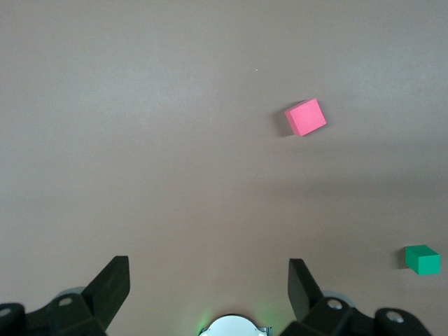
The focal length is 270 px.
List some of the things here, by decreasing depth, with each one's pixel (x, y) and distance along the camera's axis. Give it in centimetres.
- green cube: [421, 259]; 63.5 cm
- pink cube: [306, 117]; 56.6 cm

